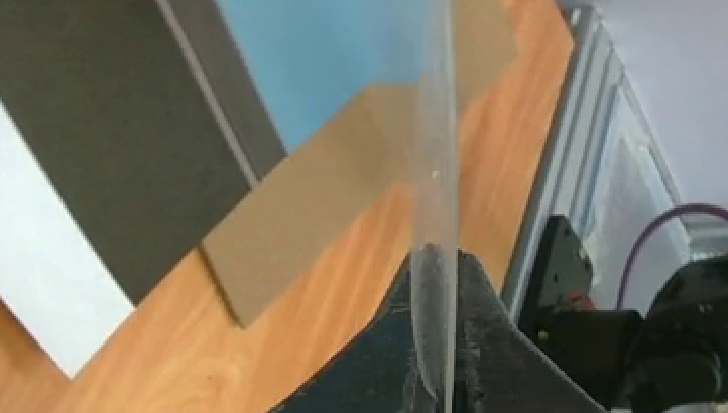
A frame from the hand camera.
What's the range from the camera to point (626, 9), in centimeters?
71.0 cm.
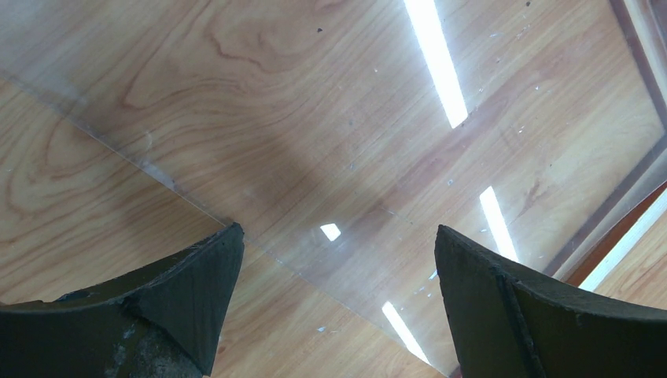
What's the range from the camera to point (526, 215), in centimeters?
20.4 cm.
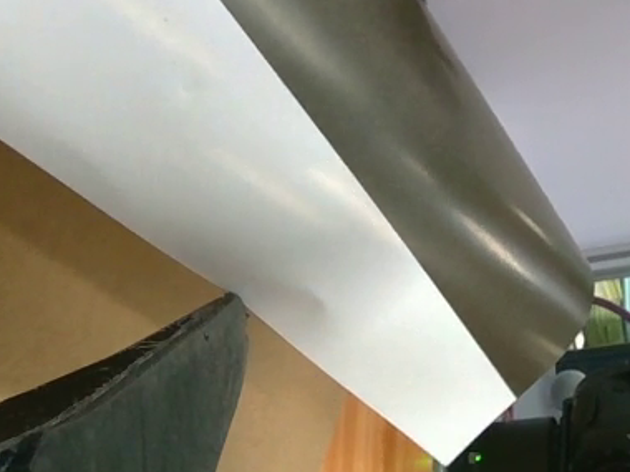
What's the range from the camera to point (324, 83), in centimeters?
13.2 cm.
